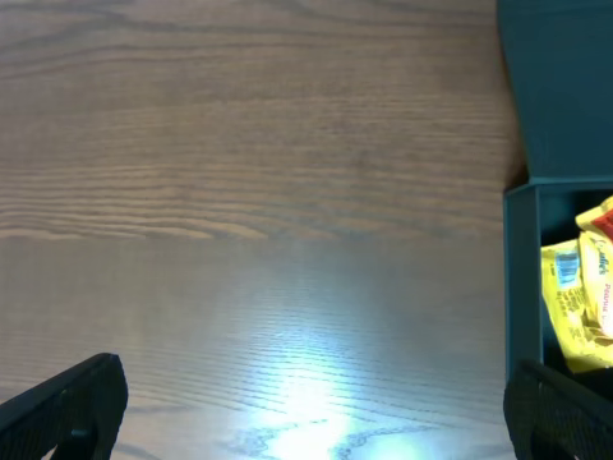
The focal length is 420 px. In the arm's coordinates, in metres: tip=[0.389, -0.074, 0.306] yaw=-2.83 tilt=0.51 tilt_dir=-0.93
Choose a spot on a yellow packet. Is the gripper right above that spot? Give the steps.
Yellow packet: pixel (611, 244)
Where the gripper would land: (367, 273)
Gap right in the picture ≈ 0.181 m
Gap up in the picture ≈ 0.030 m
Picture right, in the arm's axes = (cos(yaw), sin(yaw)) = (cos(-2.83), sin(-2.83)) = (-0.952, -0.307)
Picture up, in the arm's axes = (-sin(yaw), cos(yaw)) = (0.307, -0.952)
Move = gap right × picture right + gap up × picture up = 0.181 × (-0.952, -0.307) + 0.030 × (0.307, -0.952) = (-0.163, -0.084) m
Goal = tip + move = (0.389, -0.074) + (-0.163, -0.084) = (0.226, -0.158) m
Distance to move = √((-0.163)² + (-0.084)²) = 0.183 m
Lined up (within 0.02 m)? 0.183 ≥ 0.02, so no
